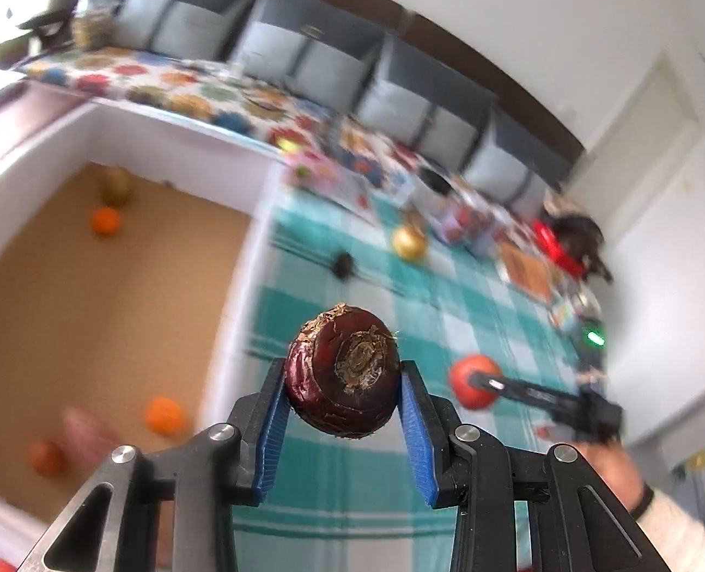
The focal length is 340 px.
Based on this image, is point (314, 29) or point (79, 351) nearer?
point (79, 351)

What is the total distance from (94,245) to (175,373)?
18.3 cm

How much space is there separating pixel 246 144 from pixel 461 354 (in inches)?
17.17

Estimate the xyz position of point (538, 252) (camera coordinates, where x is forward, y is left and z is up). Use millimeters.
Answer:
(1355, -842, 150)

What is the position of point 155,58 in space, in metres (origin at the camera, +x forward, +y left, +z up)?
(0.892, 0.738, 0.862)

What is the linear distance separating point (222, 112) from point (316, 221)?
566 mm

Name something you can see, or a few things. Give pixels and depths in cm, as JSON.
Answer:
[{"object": "white box", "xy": [90, 303], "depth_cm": 25.9}, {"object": "checked cloth", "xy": [378, 489], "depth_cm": 29.6}, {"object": "dark brown round fruit", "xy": [342, 378], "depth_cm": 8.8}]

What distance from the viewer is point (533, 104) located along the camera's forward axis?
1384mm

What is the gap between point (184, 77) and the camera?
0.872 metres

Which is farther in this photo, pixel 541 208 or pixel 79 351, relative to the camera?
pixel 541 208

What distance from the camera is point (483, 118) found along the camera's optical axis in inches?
52.94

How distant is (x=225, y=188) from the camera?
42.8 cm

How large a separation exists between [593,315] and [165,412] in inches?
34.84

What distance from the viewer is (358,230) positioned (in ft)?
1.906

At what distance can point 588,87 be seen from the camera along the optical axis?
132.4cm

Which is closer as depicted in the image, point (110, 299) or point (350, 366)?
point (350, 366)

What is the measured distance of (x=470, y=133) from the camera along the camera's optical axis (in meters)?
1.362

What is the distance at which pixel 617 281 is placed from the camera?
1.864 meters
